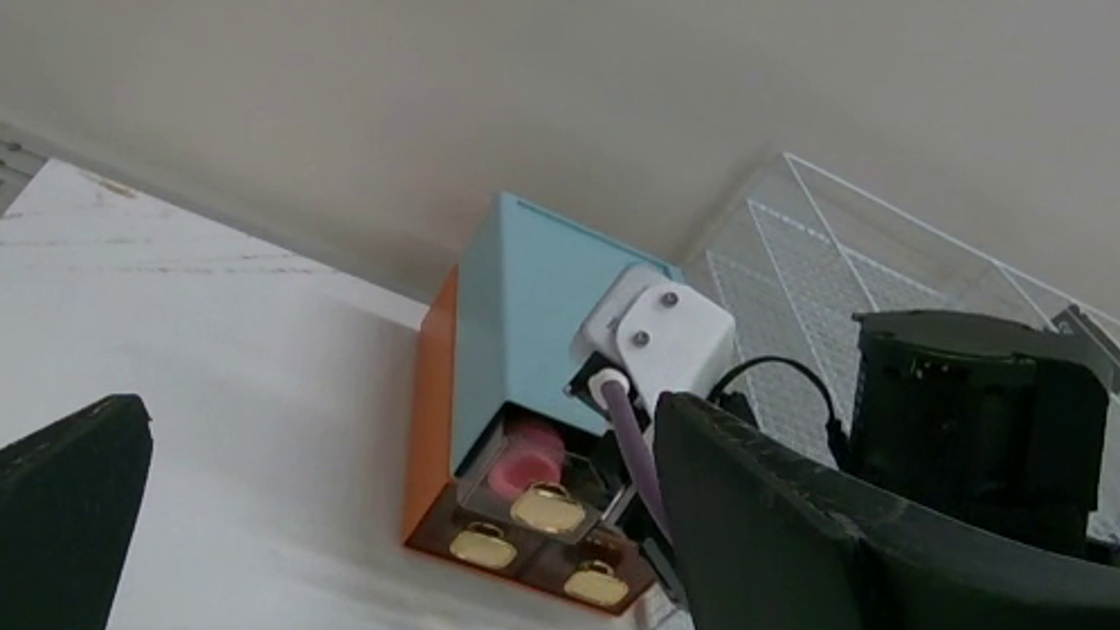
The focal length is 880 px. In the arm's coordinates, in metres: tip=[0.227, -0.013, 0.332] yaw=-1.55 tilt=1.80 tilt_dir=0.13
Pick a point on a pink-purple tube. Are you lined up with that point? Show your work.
Pink-purple tube: pixel (615, 394)
Where the gripper would land if lowered vertically: below the image
Gap right in the image ≈ 0.111 m
Gap up in the image ≈ 0.124 m
Image right, in the arm's axes = (cos(yaw), sin(yaw)) = (cos(-1.55), sin(-1.55)) = (0.021, -1.000)
Image up, in the arm's axes = (-sin(yaw), cos(yaw)) = (1.000, 0.021)
Move = gap right × image right + gap up × image up = 0.111 × (0.021, -1.000) + 0.124 × (1.000, 0.021) = (0.126, -0.108) m
New position = tip + move = (0.227, -0.013) + (0.126, -0.108) = (0.353, -0.121) m
Length of the move = √(0.126² + (-0.108)²) = 0.166 m
Lined up (within 0.02 m)? 0.166 ≥ 0.02, so no
